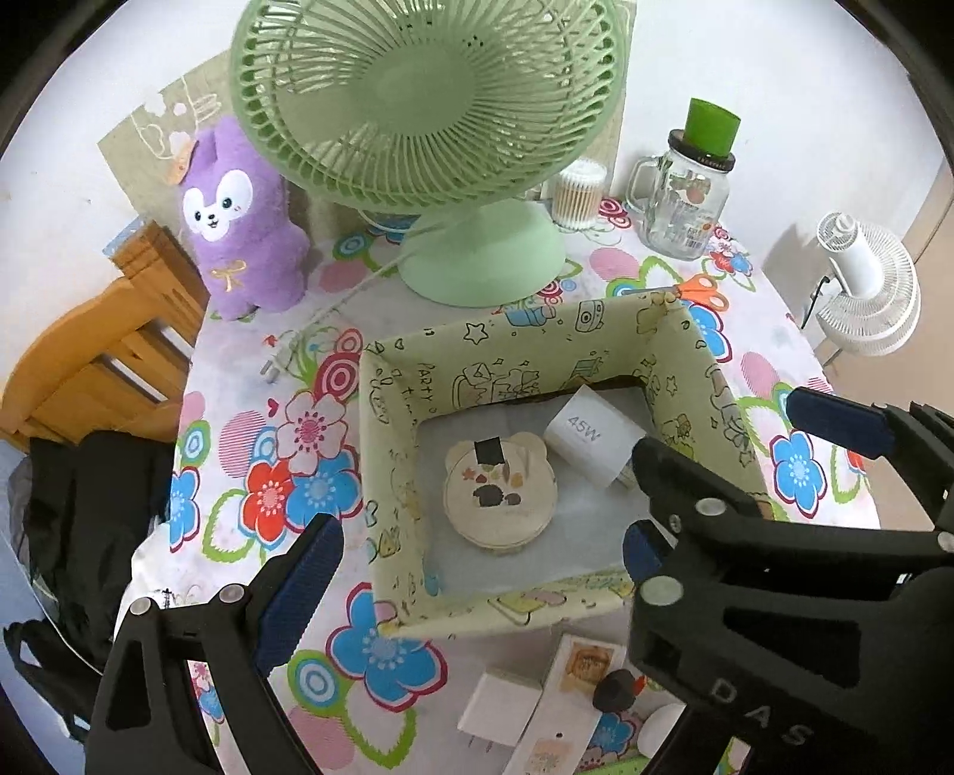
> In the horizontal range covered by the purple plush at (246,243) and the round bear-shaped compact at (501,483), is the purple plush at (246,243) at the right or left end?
Left.
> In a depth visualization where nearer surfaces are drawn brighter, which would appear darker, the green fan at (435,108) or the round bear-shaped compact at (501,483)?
The round bear-shaped compact.
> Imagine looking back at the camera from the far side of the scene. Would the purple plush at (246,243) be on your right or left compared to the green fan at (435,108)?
Right.
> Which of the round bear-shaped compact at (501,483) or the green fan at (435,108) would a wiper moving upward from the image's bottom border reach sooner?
The round bear-shaped compact.
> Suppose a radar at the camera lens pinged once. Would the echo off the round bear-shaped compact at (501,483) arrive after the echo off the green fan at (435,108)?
Yes.
